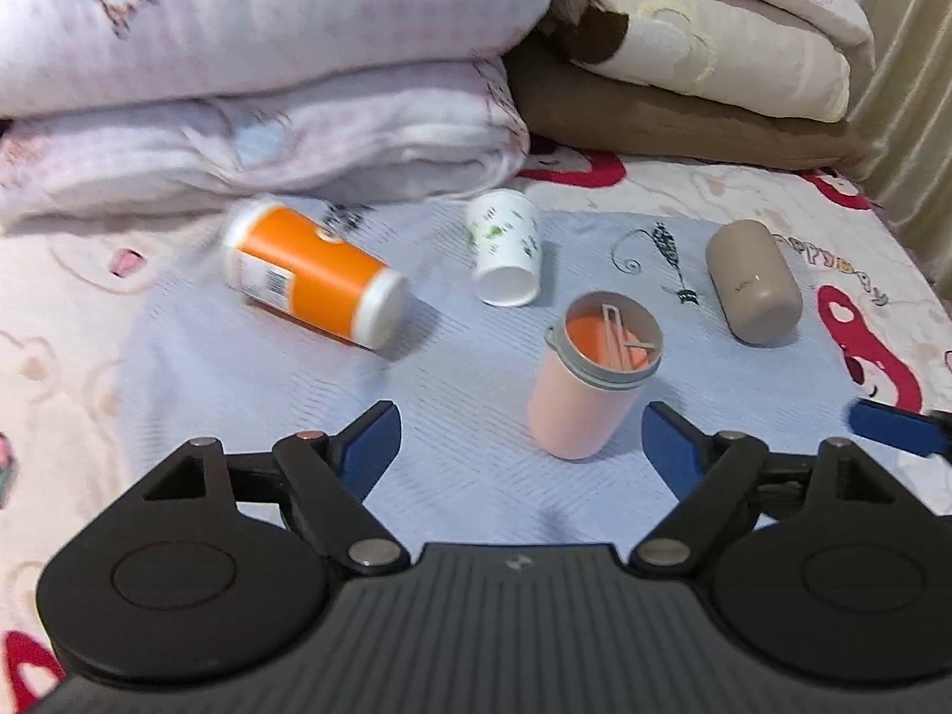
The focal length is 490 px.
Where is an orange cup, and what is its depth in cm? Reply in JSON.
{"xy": [310, 276], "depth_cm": 32.3}
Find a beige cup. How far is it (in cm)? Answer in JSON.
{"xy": [749, 283], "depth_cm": 40.4}
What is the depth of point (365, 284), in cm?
32.6
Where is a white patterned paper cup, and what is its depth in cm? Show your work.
Pixel: (506, 245)
Opposite edges: (499, 189), (510, 306)
Apparent size = sqrt((510 - 499)^2 + (306 - 189)^2) = 118 px
True size: about 10.1 cm
Distance = focal length * true size / apparent size = 490 * 10.1 / 118 = 41.9 cm
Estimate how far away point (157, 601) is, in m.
0.04
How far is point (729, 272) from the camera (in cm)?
42.9
